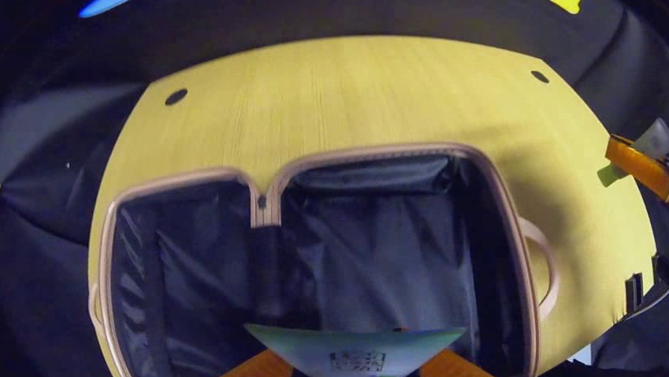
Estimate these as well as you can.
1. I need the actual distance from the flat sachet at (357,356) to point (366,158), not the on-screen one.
20.1 centimeters.
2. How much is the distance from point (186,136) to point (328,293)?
37.1 centimeters.
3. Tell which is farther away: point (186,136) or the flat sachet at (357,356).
Point (186,136).
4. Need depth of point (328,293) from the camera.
22.9 centimeters.
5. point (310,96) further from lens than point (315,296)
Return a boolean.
True
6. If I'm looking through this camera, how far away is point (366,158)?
24.3 centimeters.
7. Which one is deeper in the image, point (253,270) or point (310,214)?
Point (310,214).
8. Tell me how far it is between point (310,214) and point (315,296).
9.9 centimeters.
